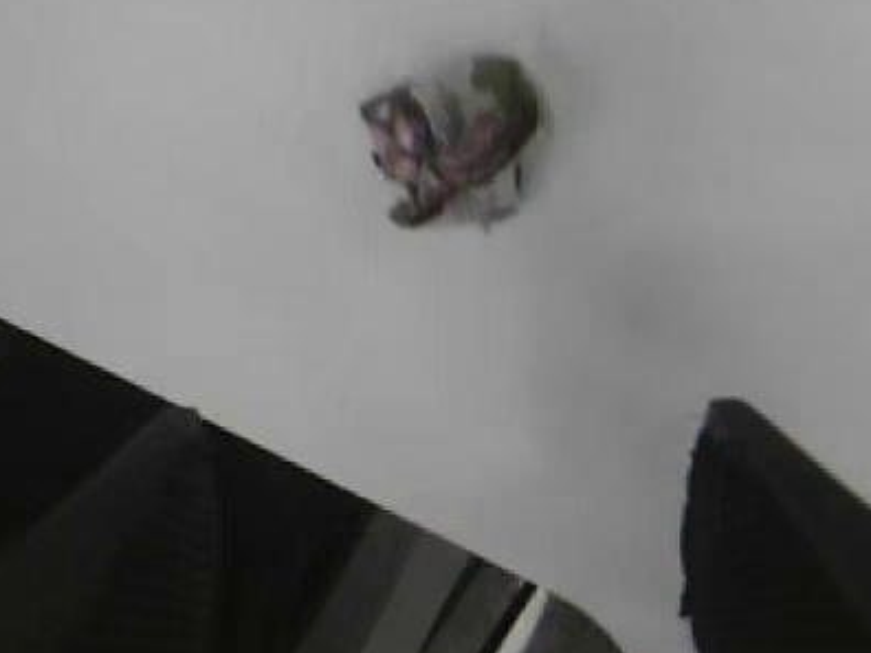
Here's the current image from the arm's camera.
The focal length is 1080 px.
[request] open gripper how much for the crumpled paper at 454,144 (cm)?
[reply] about 4.3 cm
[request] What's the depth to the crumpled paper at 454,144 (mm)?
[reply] about 257 mm
